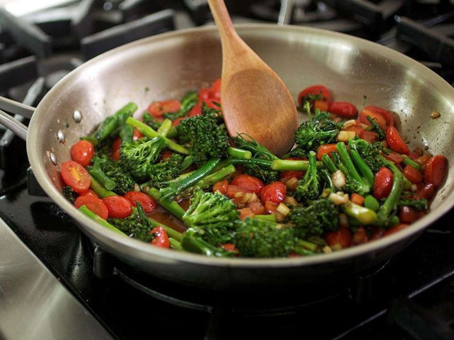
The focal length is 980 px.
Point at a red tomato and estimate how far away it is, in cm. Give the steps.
Location: (376, 116)
Edges: (360, 111), (394, 122)
Size in the image = sqrt((394 - 360)^2 + (122 - 111)^2) = 36 px
Physical size ≈ 2.7 cm
Distance from the camera = focal length * physical size / size in the image = 980 * 2.7 / 36 = 73.5 cm
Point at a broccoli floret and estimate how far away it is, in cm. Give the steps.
Location: (264, 238)
Edges: (234, 235), (298, 242)
Size in the image = sqrt((298 - 234)^2 + (242 - 235)^2) = 64 px
Physical size ≈ 3.9 cm
Distance from the camera = focal length * physical size / size in the image = 980 * 3.9 / 64 = 59.7 cm
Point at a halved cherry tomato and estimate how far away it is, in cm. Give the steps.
Location: (248, 183)
Edges: (232, 179), (263, 187)
Size in the image = sqrt((263 - 232)^2 + (187 - 179)^2) = 32 px
Physical size ≈ 2.2 cm
Distance from the camera = focal length * physical size / size in the image = 980 * 2.2 / 32 = 67.4 cm
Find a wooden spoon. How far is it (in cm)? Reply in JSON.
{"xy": [247, 78], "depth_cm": 73.2}
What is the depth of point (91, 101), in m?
0.750
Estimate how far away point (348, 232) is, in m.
0.623
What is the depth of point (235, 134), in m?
0.723
